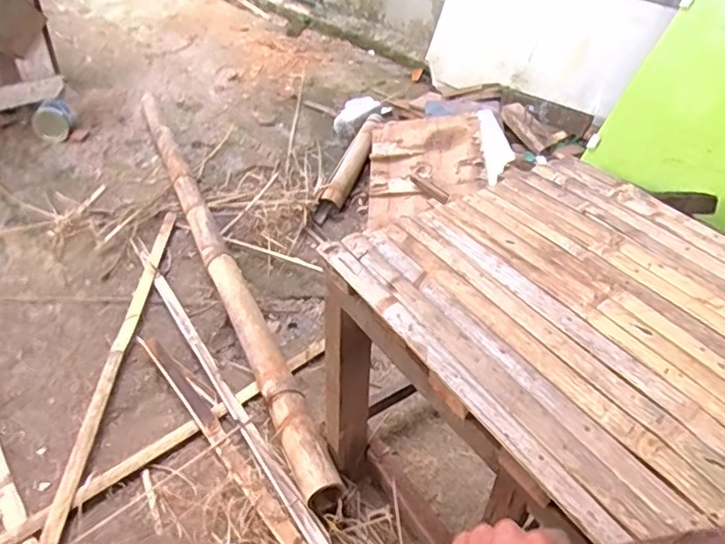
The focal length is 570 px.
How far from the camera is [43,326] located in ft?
4.05

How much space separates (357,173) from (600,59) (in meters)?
0.84

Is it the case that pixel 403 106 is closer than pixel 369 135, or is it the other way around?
pixel 369 135

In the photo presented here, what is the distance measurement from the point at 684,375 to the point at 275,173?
4.256ft

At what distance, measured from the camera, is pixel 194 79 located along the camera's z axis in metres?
2.27

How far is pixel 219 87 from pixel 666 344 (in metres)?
2.03

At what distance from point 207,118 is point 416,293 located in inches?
64.72

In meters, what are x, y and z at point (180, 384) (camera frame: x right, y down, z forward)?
(-0.343, 0.211, 1.078)

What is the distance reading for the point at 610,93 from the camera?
1.76 m

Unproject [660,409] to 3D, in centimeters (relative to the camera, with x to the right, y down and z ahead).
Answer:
(27.8, 12.8, 53.3)

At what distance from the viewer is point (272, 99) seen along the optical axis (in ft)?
7.01

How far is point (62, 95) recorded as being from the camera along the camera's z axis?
2117 millimetres

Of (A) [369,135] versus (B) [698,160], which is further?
(A) [369,135]

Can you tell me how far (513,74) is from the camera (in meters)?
2.02

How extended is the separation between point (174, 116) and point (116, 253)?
2.622 ft

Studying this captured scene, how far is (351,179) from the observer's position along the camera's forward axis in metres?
1.65

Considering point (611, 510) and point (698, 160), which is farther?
point (698, 160)

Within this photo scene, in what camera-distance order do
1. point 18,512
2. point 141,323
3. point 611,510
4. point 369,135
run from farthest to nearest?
point 369,135
point 141,323
point 18,512
point 611,510

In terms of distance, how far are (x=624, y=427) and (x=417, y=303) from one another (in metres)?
0.23

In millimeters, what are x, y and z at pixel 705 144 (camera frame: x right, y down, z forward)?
(836, -310, 1396)

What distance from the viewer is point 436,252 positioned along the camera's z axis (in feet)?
2.33

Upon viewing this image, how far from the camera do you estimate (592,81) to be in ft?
5.89

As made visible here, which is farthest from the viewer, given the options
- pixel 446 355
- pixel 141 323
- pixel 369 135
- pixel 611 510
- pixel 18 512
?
pixel 369 135
